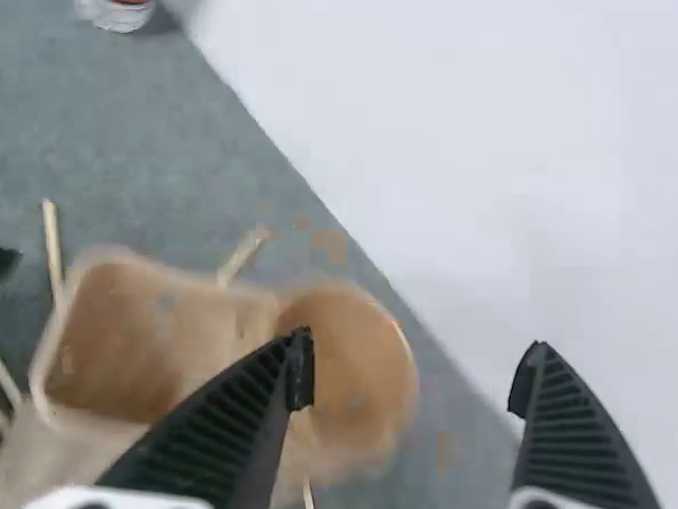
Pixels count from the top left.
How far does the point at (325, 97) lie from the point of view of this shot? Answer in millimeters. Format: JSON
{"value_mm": 498}
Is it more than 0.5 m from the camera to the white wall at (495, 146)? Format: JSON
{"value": false}
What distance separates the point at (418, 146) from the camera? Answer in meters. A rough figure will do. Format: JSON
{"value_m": 0.46}
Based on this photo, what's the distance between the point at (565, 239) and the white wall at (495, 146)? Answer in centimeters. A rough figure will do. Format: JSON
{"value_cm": 10}
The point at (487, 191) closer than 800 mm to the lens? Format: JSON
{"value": true}
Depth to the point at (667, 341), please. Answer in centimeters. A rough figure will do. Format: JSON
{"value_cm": 41}
